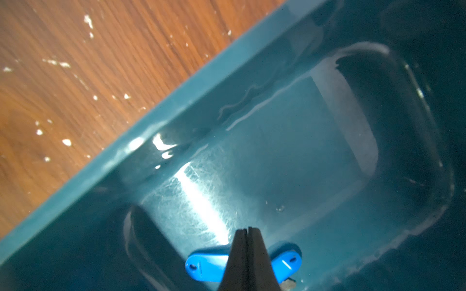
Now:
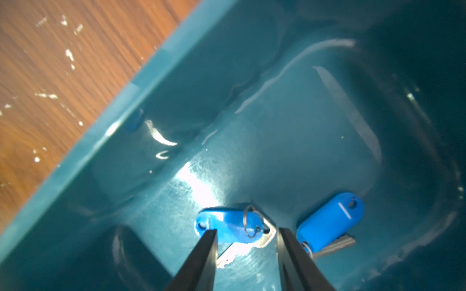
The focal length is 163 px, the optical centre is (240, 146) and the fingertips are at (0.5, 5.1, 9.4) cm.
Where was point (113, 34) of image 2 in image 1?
[141, 5]
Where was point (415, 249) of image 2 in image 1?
[389, 250]
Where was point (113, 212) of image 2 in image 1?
[129, 190]
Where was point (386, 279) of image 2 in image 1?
[364, 275]
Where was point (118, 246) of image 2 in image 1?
[130, 223]
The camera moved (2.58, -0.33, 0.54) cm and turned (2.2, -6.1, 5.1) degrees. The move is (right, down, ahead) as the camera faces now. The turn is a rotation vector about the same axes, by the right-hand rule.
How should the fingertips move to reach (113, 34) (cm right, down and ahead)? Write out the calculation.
Match in image 1: (141, 5)
Lens distortion: small
Corrected for the turn = (141, 5) rotated by (-2.2, 6.1, -5.1) degrees = (155, 31)
Shift in x = 155 - 113 = 42 px
Pixels from centre = 155 - 240 = -85 px
Depth = (focal length · move right - pixels from centre · move ahead) / shift = (163 · 2.58 - (-85) · 0.54) / 42 = (420.54 - (-45.9)) / 42 = 466.44 / 42 = 11.1 cm
Right of the camera ≈ -8.7 cm
Down from the camera ≈ -7.2 cm
Offset = (right, down, depth) - fingertips = (-8.7, -7.2, 11.1) - (0.5, 5.1, 9.4) = (-9.2, -12.3, 1.7) cm
Is that point where the fingertips would close? no
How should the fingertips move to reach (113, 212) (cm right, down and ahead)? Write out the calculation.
Match in image 1: (129, 190)
Lens distortion: small
Corrected for the turn = (129, 190) rotated by (-2.2, 6.1, -5.1) degrees = (156, 202)
Shift in x = 156 - 113 = 43 px
Pixels from centre = 156 - 240 = -84 px
Depth = (focal length · move right - pixels from centre · move ahead) / shift = (163 · 2.58 - (-84) · 0.54) / 43 = (420.54 - (-45.36)) / 43 = 465.9 / 43 = 10.8 cm
Right of the camera ≈ -8.5 cm
Down from the camera ≈ 4.1 cm
Offset = (right, down, depth) - fingertips = (-8.5, 4.1, 10.8) - (0.5, 5.1, 9.4) = (-9.0, -1.0, 1.4) cm
Is that point where the fingertips would close? no
